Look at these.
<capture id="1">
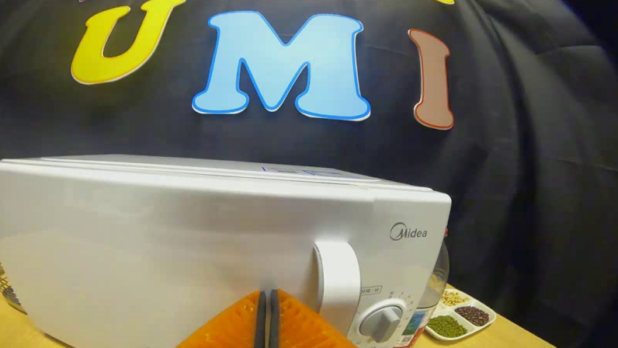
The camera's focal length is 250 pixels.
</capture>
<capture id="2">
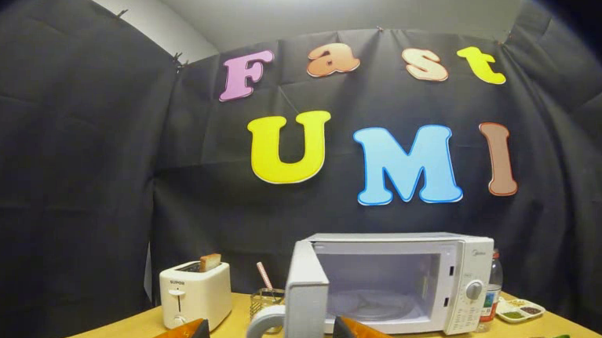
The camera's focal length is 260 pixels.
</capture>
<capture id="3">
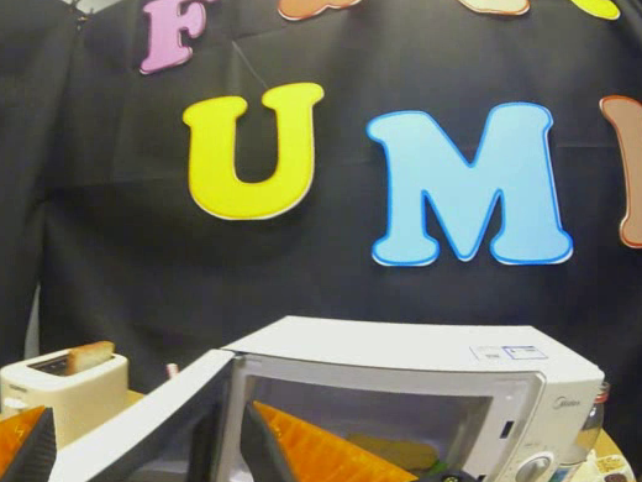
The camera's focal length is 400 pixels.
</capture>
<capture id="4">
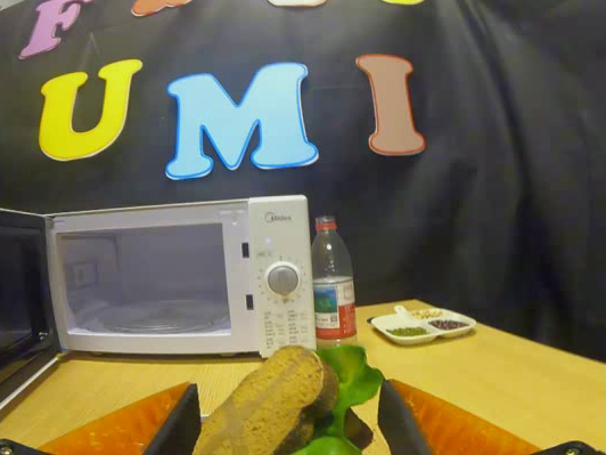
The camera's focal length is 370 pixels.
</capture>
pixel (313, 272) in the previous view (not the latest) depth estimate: 0.71 m
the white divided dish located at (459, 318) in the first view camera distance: 0.29 m
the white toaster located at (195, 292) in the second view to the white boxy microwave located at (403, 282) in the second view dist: 0.56 m
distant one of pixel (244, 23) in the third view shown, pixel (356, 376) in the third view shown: pixel (244, 23) in the third view shown
